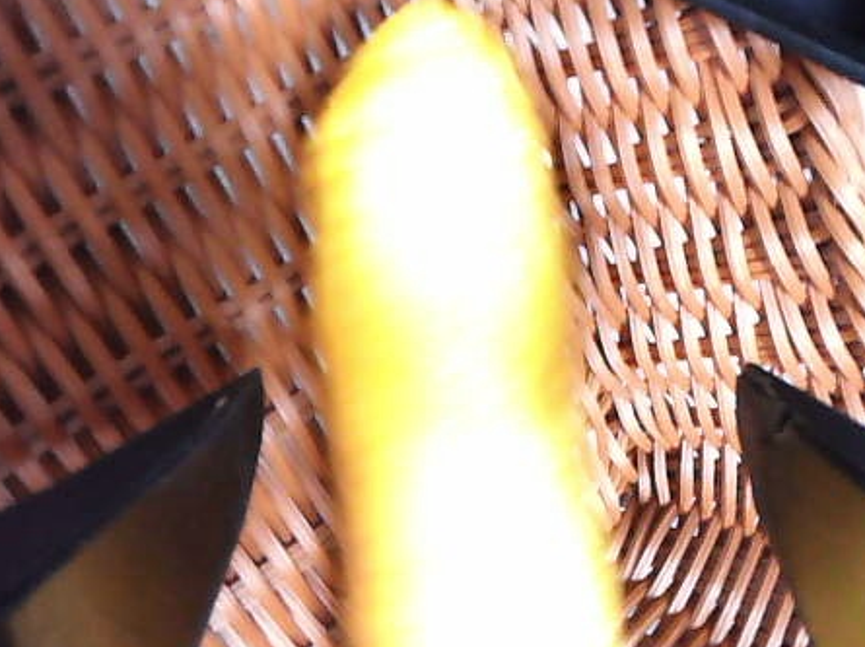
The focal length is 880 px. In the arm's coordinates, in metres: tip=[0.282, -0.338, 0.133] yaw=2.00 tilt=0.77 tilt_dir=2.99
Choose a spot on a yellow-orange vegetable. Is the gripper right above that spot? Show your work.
Yellow-orange vegetable: pixel (481, 578)
Going straight down, the gripper lands at: (502, 397)
Error right in the image ≈ -0.004 m
Error up in the image ≈ -0.025 m
Image right, in the arm's axes = (cos(yaw), sin(yaw)) = (cos(2.00), sin(2.00)) = (-0.416, 0.909)
Image up, in the arm's axes = (-sin(yaw), cos(yaw)) = (-0.909, -0.416)
Move = error right × image right + error up × image up = -0.004 × (-0.416, 0.909) + (-0.025) × (-0.909, -0.416) = (0.024, 0.007) m
New position = tip + move = (0.282, -0.338) + (0.024, 0.007) = (0.306, -0.331) m
Distance to move = √(0.024² + 0.007²) = 0.025 m
Lined up (within 0.02 m)? 0.025 ≥ 0.02, so no
